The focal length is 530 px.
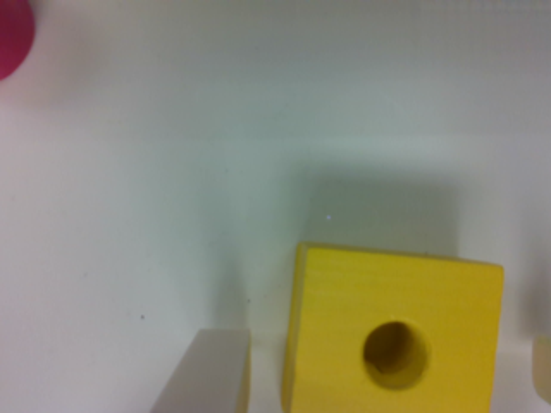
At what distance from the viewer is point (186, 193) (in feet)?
0.512

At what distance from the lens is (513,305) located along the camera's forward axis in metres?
0.158

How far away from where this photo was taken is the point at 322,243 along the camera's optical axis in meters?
0.152

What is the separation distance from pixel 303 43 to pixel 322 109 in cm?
2.0

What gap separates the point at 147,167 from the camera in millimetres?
156

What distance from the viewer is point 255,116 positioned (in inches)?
6.20

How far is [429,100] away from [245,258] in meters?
0.073

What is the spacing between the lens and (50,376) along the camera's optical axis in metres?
0.153

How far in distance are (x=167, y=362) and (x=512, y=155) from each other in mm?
119

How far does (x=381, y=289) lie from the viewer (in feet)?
0.416

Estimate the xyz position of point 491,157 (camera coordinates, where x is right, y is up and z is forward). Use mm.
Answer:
(64, 14, 159)

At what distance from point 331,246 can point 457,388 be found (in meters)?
0.045

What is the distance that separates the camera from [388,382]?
5.10 inches

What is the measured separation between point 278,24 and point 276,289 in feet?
0.260

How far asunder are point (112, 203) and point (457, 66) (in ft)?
0.362

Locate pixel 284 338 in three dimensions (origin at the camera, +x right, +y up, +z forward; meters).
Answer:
(0.002, -0.039, 0.156)

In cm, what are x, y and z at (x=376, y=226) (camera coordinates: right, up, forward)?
(3.0, -0.6, 15.8)

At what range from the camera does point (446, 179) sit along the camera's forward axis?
0.159 meters
